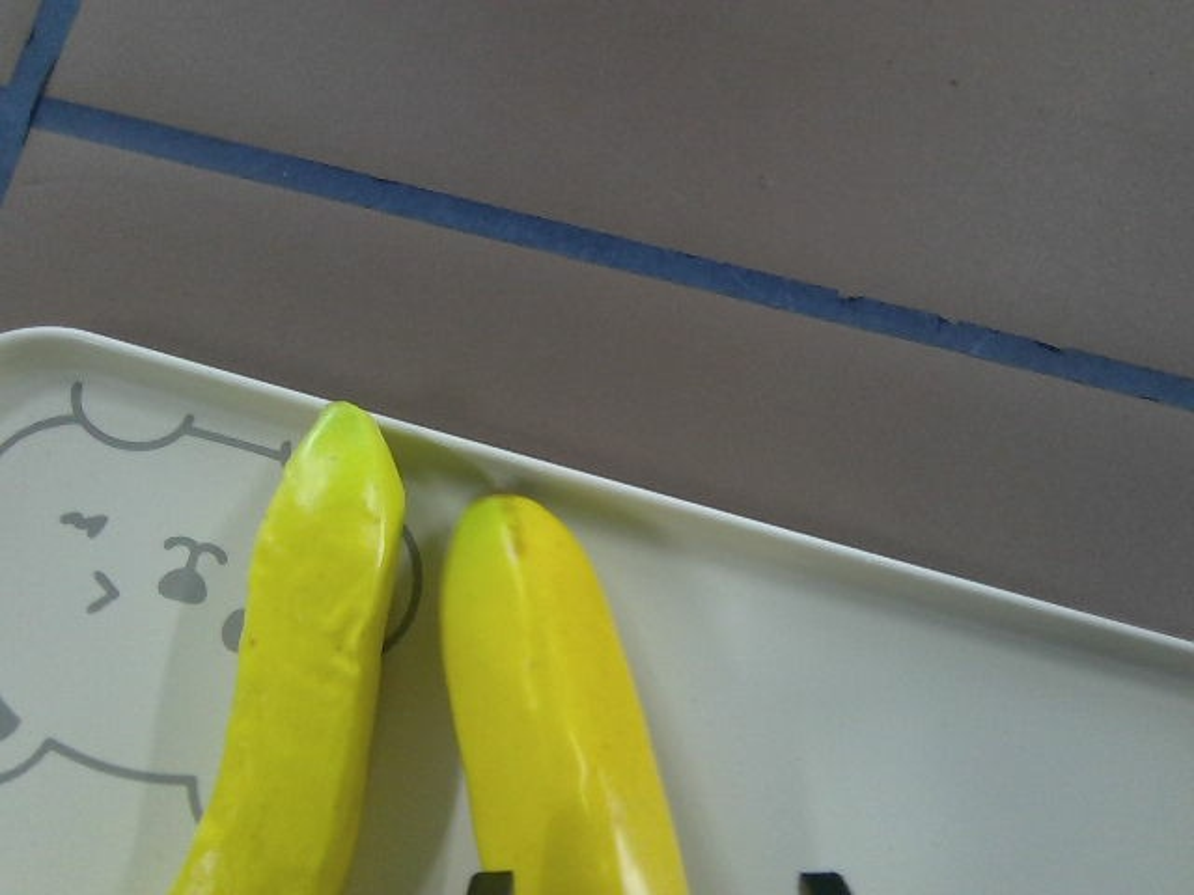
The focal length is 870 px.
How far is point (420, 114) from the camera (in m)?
0.25
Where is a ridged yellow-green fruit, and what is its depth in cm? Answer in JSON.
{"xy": [562, 774], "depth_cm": 17.6}
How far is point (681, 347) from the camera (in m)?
0.24
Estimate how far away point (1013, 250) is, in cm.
25.9
